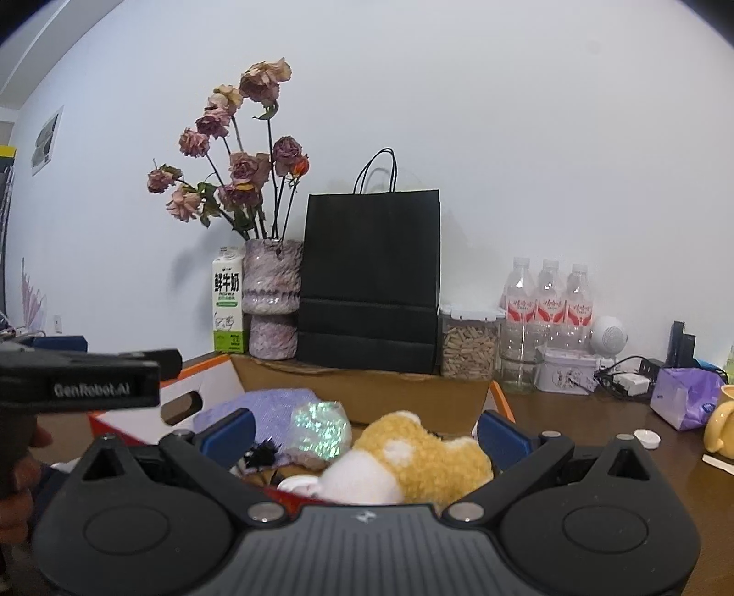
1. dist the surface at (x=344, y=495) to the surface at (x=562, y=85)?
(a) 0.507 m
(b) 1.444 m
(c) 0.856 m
c
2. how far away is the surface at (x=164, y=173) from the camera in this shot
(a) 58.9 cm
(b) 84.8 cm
a
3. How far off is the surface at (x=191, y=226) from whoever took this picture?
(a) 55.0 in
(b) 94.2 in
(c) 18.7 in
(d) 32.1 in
d
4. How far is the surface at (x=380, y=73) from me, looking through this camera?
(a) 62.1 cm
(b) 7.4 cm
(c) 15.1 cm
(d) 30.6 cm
a
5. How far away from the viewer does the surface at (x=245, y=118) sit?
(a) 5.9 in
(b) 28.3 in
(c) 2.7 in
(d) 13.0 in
b
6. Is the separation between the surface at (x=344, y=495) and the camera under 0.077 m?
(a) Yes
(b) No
b
